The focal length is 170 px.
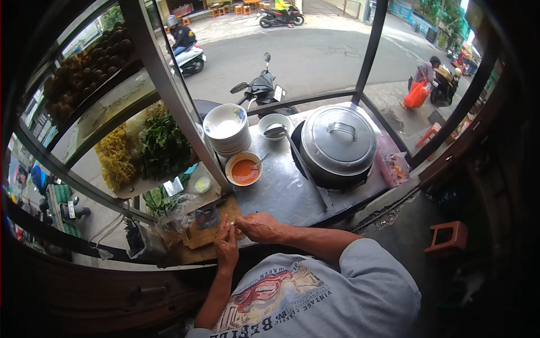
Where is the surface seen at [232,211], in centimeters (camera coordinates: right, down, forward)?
(-13.9, 18.1, 64.7)

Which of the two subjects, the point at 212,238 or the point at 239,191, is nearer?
the point at 212,238

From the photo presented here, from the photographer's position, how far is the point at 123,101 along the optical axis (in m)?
0.257

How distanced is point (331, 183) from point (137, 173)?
73.2cm

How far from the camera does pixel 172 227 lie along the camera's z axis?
23.77 inches

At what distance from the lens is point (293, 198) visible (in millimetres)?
682

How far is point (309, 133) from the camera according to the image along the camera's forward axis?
70.7 cm

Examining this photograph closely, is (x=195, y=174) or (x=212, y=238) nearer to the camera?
(x=212, y=238)

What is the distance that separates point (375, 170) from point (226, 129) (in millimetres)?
690

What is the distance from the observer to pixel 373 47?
581 millimetres

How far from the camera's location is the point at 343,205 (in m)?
0.660

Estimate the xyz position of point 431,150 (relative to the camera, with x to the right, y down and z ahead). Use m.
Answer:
(0.679, -0.060, 0.478)

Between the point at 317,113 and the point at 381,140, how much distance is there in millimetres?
359

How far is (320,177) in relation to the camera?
27.78 inches

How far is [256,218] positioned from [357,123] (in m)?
0.582

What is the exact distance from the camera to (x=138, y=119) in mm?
416

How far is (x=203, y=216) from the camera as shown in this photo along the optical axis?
0.633 m

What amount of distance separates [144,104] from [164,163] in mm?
203

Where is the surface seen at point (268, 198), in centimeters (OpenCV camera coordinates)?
(-0.1, 13.6, 69.6)

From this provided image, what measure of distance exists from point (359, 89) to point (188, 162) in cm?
90.7
